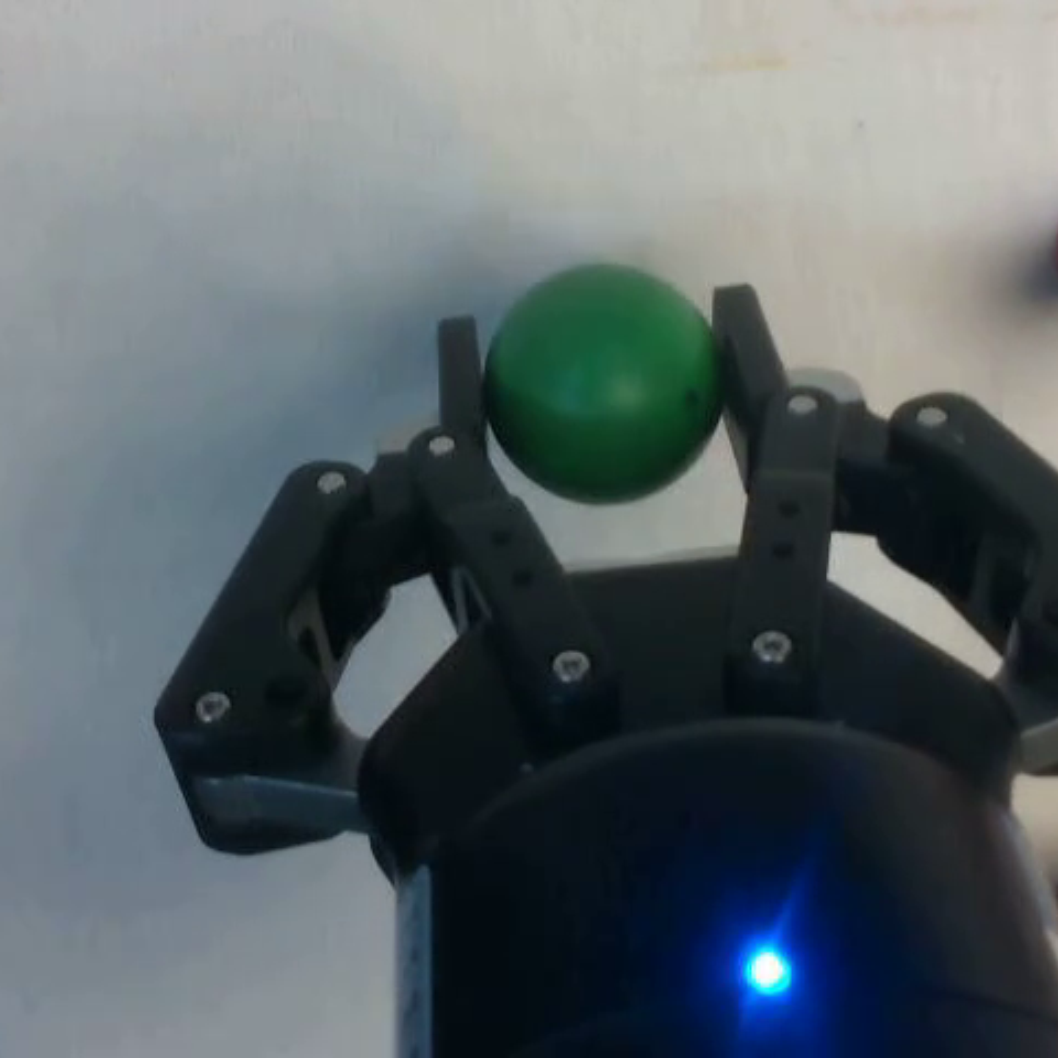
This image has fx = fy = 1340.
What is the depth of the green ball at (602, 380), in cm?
20.4
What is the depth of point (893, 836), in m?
0.11
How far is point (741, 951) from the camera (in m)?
0.10
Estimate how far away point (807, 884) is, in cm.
10.6
